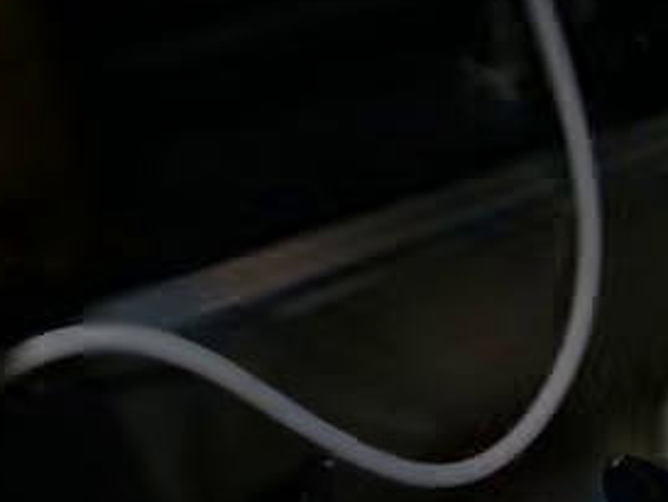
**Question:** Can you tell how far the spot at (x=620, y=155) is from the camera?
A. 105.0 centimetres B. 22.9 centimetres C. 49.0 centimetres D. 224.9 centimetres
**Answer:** C

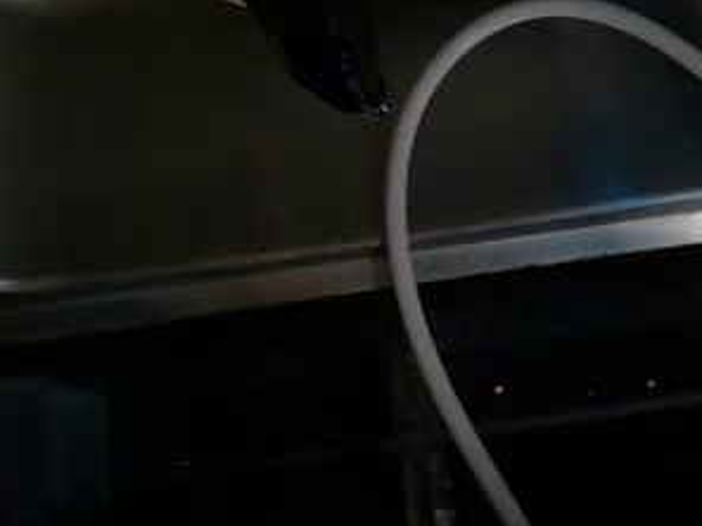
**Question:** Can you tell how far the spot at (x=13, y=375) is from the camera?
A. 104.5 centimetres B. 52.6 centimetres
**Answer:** B

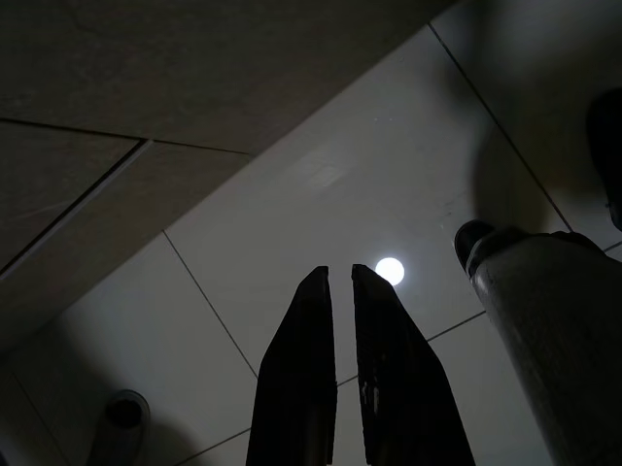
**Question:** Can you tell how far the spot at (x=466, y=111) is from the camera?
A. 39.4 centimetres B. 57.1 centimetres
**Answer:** B

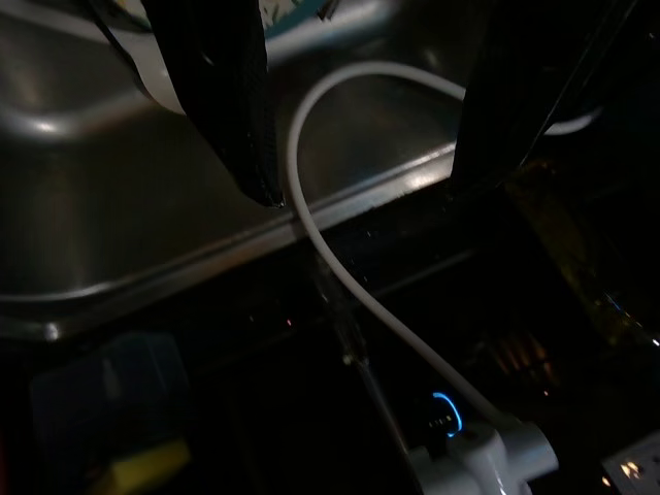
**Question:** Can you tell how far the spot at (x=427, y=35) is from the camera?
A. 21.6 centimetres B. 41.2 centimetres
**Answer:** B

